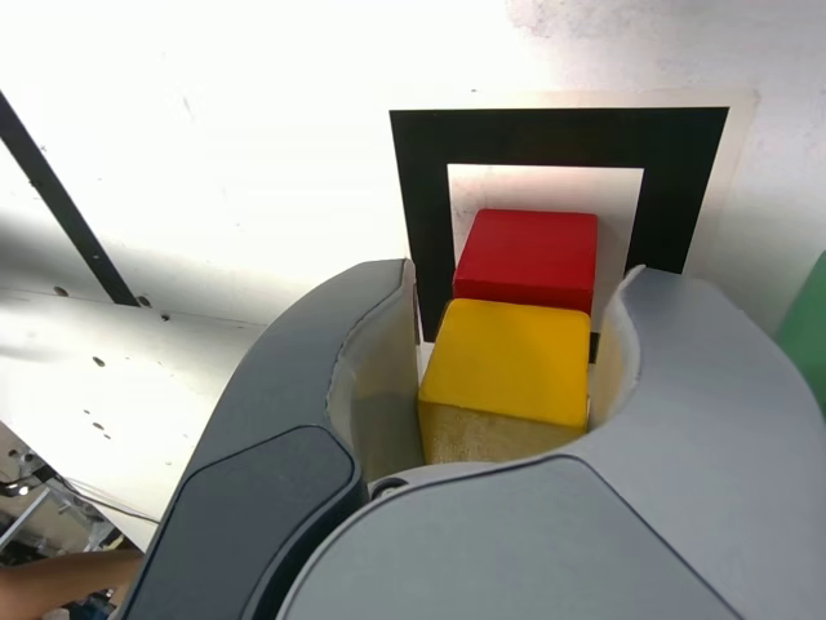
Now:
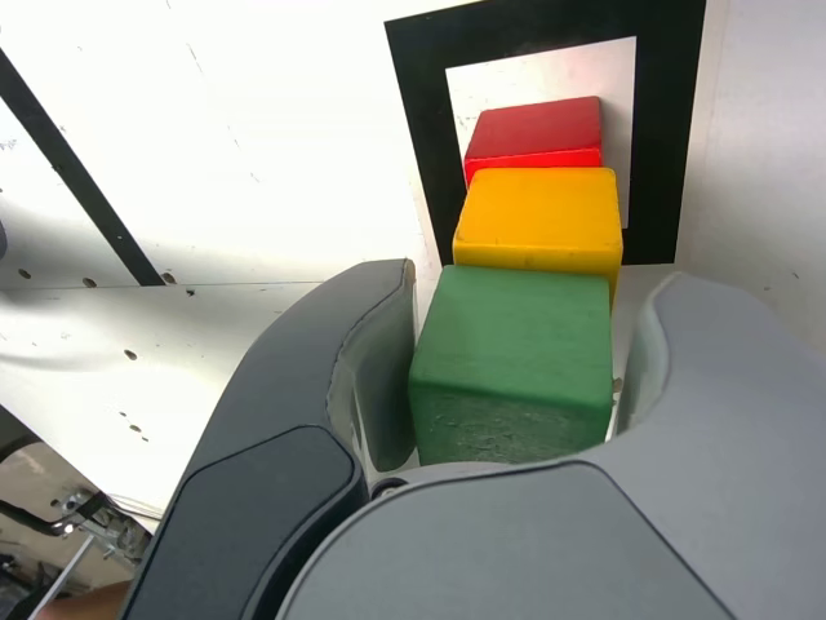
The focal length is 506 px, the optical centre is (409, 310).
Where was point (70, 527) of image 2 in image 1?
[25, 489]
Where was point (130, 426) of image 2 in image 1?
[93, 424]
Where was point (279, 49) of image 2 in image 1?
[277, 116]
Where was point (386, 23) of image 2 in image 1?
[391, 112]
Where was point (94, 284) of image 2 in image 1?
[66, 294]
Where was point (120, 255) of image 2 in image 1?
[95, 272]
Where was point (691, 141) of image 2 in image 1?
[684, 270]
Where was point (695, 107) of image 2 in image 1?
[692, 241]
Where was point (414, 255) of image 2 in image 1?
hidden
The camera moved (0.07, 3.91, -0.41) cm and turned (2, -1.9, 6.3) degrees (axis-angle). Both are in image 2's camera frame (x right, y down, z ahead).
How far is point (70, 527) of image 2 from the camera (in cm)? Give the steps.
Same point in image 1: (25, 489)
Lens distortion: small
With the camera's turn undone = (25, 489) rotated by (-2, 1.9, -6.3) degrees = (68, 545)
Parallax in y = 545 − 527 = 18 px
Pixels from centre = 545 − 310 = 235 px
Depth = (focal length × move down − pixels from centre × move ahead) ÷ parallax = (506 × 3.91 − 235 × (-0.41)) ÷ 18 = (1978.46 − (-96.35)) ÷ 18 = 2074.81 ÷ 18 = 115.3 cm
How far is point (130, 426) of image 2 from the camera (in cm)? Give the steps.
Same point in image 1: (93, 424)
Lens distortion: small
With the camera's turn undone = (93, 424) rotated by (-2, 1.9, -6.3) degrees = (128, 473)
Parallax in y = 473 − 426 = 47 px
Pixels from centre = 473 − 310 = 163 px
Depth = (focal length × move down − pixels from centre × move ahead) ÷ parallax = (506 × 3.91 − 163 × (-0.41)) ÷ 47 = (1978.46 − (-66.83)) ÷ 47 = 2045.29 ÷ 47 = 43.5 cm
